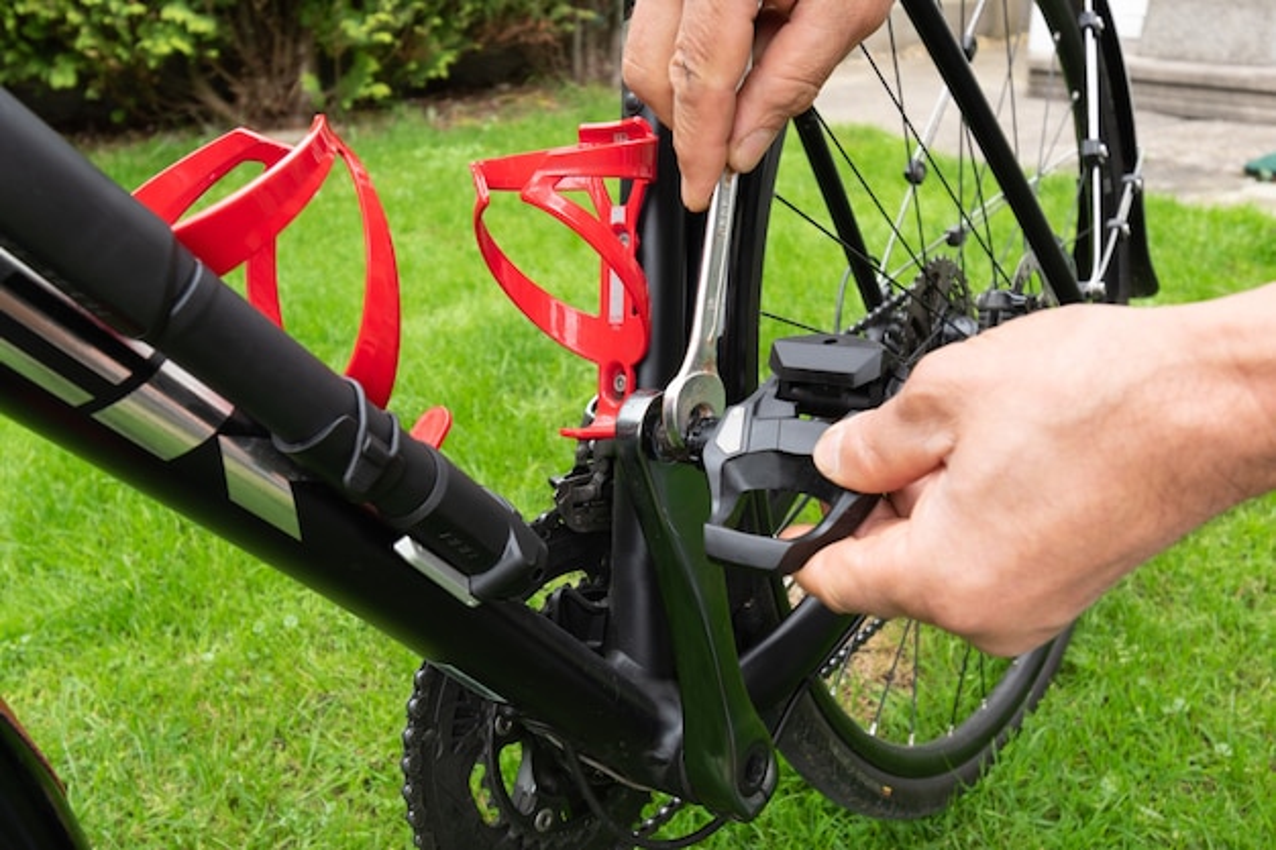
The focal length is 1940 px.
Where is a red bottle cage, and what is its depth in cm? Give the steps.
Position in the image: (598, 233)
Edge pixels: (581, 127), (606, 437)
Apparent size = sqrt((606 - 581)**2 + (437 - 127)**2) = 311 px
Actual size ~ 14.7 cm
Distance from the camera = focal length * actual size / apparent size = 1940 * 14.7 / 311 = 91.7 cm
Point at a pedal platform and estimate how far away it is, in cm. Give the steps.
Position in the image: (785, 449)
Edge pixels: (736, 563), (842, 335)
Apparent size = sqrt((842 - 736)**2 + (563 - 335)**2) = 251 px
Actual size ~ 10.5 cm
Distance from the camera = focal length * actual size / apparent size = 1940 * 10.5 / 251 = 81.2 cm
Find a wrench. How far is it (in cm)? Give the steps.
Position in the image: (706, 325)
Edge pixels: (681, 449), (732, 172)
Apparent size = sqrt((732 - 681)**2 + (449 - 172)**2) = 282 px
Actual size ~ 13.2 cm
Distance from the camera = focal length * actual size / apparent size = 1940 * 13.2 / 282 = 90.8 cm
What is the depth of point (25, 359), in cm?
69.7
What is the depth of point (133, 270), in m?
0.676
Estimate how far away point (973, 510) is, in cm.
67.0
